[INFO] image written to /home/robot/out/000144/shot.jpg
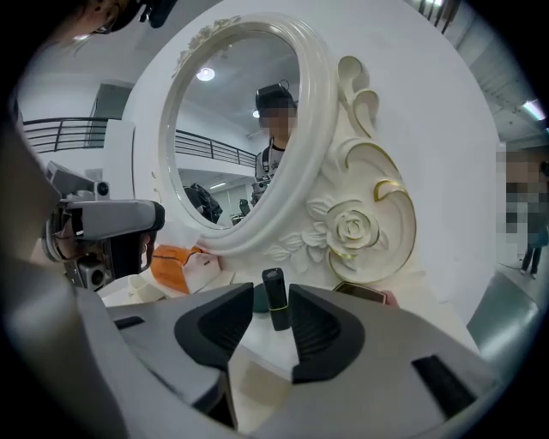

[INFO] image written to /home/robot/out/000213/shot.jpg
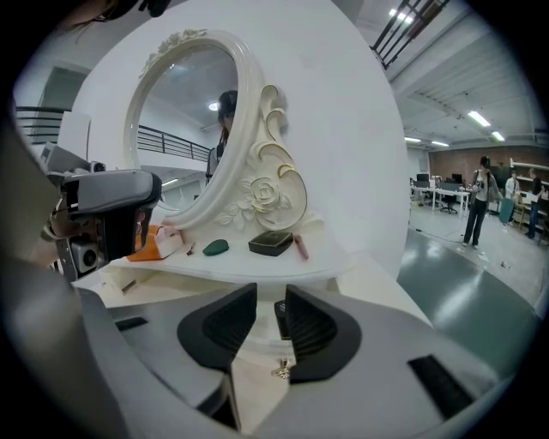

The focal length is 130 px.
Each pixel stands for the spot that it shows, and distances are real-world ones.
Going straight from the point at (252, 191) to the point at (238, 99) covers 19.4 cm.
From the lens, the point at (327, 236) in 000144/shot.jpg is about 14.9 cm away.
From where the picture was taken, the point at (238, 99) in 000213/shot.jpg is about 20.1 cm away.
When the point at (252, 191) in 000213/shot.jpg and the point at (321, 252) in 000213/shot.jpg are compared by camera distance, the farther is the point at (252, 191) in 000213/shot.jpg.
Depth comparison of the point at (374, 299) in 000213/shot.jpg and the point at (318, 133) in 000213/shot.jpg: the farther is the point at (318, 133) in 000213/shot.jpg.
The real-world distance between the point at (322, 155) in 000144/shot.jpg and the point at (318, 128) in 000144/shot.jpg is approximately 3.2 cm.
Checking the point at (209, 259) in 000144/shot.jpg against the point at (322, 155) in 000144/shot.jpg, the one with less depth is the point at (322, 155) in 000144/shot.jpg.
